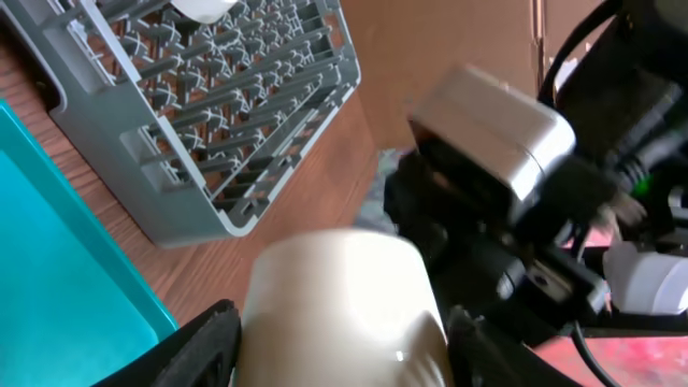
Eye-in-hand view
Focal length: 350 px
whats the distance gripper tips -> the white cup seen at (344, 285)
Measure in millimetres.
14 millimetres.
